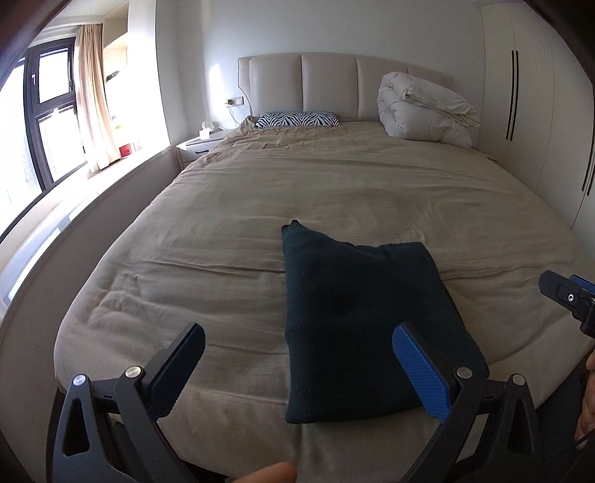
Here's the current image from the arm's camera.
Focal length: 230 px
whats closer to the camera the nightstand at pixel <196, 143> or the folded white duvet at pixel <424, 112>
Looks like the folded white duvet.
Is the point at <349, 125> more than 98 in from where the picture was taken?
no
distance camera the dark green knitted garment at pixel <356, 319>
23.3 cm or so.
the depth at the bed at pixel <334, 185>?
About 58.1 cm from the camera.
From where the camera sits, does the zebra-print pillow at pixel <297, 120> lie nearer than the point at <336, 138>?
no
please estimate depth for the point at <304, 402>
Around 17.5 cm.
